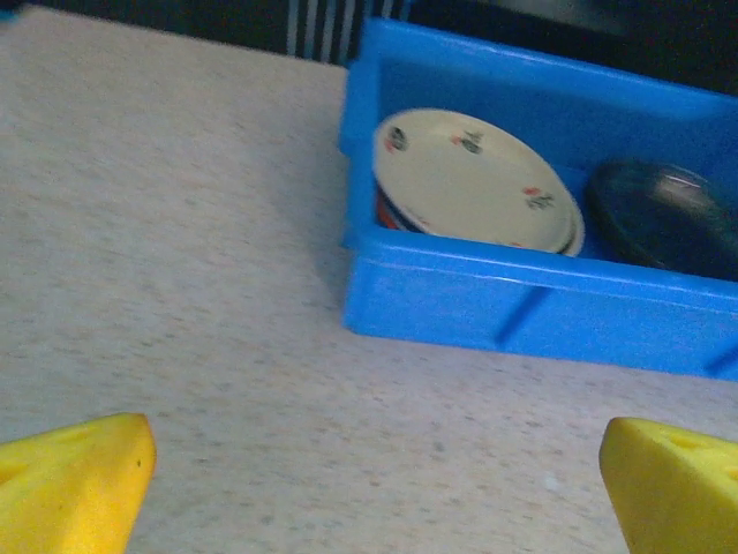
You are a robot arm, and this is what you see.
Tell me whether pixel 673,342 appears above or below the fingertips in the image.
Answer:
above
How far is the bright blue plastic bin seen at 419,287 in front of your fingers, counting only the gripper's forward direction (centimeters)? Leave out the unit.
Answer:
13.3
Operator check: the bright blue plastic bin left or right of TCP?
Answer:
right
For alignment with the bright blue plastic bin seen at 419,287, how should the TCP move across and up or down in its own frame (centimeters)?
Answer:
2.2 right; 3.5 down
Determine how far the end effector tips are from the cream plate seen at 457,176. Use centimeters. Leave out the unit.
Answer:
28.4
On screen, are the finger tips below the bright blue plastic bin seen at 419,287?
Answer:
yes
